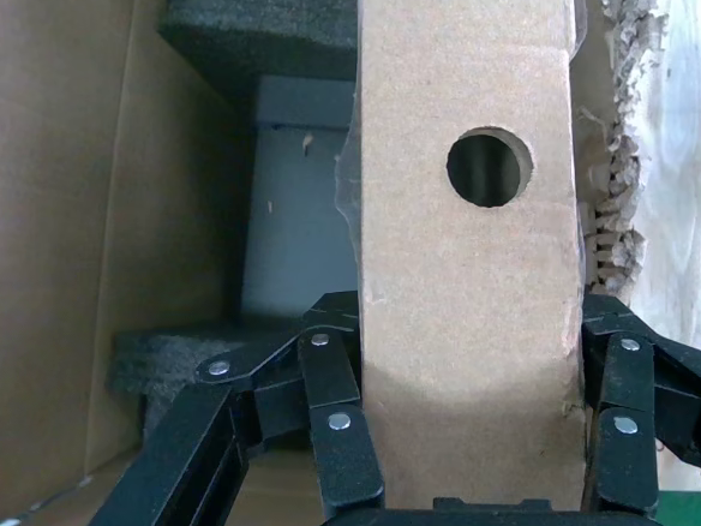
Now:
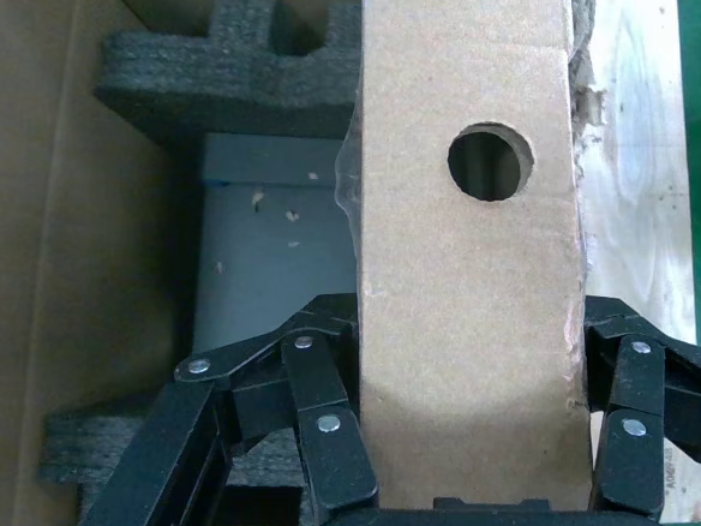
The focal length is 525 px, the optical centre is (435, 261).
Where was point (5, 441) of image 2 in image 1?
[81, 350]
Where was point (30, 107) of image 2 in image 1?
[103, 38]
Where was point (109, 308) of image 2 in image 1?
[169, 238]
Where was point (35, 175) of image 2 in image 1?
[107, 104]
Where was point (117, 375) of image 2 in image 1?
[175, 303]
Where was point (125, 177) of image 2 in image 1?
[184, 114]
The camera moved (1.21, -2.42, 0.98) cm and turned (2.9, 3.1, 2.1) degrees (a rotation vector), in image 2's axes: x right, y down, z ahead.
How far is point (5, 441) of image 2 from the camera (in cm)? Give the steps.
In image 1: (81, 350)
Lens distortion: small
Without the rotation = (81, 350) rotated by (-2.9, -3.1, -2.1) degrees = (38, 396)
Shift in y = 396 - 441 = -45 px
Pixels from centre = 396 - 261 = 135 px
Depth = (focal length * move down - pixels from centre * move ahead) / shift = (525 * (-2.42) - 135 * 0.98) / (-45) = (-1270.5 - 132.3) / (-45) = -1402.8 / (-45) = 31.2 cm
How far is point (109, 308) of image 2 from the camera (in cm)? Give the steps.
In image 1: (169, 238)
Lens distortion: small
Without the rotation = (169, 238) rotated by (-2.9, -3.1, -2.1) degrees = (132, 275)
Shift in y = 275 - 308 = -33 px
Pixels from centre = 275 - 261 = 14 px
Depth = (focal length * move down - pixels from centre * move ahead) / shift = (525 * (-2.42) - 14 * 0.98) / (-33) = (-1270.5 - 13.72) / (-33) = -1284.22 / (-33) = 38.9 cm
